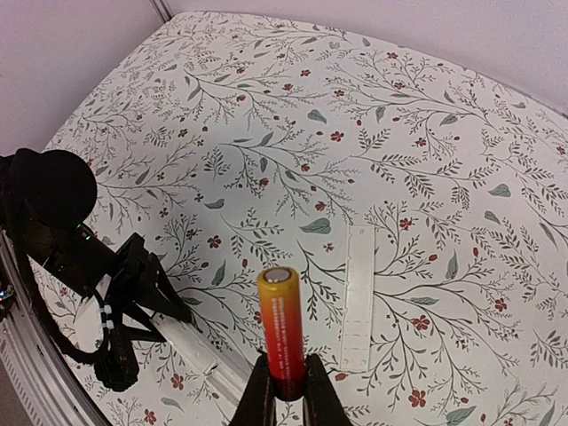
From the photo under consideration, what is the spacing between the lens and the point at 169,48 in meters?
0.585

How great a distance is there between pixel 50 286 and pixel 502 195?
657 mm

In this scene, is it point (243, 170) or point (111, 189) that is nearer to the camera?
point (243, 170)

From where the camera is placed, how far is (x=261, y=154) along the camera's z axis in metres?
0.387

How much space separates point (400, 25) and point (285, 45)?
0.674ft

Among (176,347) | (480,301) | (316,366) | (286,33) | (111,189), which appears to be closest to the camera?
(316,366)

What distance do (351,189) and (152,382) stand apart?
322mm

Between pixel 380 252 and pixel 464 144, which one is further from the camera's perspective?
pixel 464 144

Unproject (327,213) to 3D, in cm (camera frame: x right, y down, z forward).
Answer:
(4.7, 0.3, 33.2)

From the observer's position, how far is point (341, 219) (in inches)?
12.83

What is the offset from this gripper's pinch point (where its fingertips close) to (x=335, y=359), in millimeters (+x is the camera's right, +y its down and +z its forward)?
(47, 91, 172)

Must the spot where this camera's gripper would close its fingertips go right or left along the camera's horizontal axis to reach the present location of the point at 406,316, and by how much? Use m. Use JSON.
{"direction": "right", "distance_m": 0.116}

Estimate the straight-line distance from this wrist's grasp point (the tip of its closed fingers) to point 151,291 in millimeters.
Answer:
196

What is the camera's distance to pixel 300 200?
0.347 meters

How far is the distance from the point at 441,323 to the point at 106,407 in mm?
402

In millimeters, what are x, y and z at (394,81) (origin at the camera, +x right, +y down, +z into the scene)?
(161, -190, 398)

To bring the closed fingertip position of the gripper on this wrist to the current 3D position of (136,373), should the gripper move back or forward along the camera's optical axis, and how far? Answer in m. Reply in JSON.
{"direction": "forward", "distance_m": 0.093}

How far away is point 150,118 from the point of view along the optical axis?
479 millimetres

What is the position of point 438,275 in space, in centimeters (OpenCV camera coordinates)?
(15.6, 6.6, 27.6)

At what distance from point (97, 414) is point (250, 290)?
27.7cm

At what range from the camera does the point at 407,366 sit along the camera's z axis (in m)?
0.246

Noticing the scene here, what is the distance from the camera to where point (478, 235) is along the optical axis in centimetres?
28.2

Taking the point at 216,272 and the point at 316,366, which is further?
the point at 216,272

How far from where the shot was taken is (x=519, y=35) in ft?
0.951

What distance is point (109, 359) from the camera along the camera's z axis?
0.583 ft

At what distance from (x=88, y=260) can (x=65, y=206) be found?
0.263ft

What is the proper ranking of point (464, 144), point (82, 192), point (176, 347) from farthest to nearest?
point (464, 144)
point (176, 347)
point (82, 192)
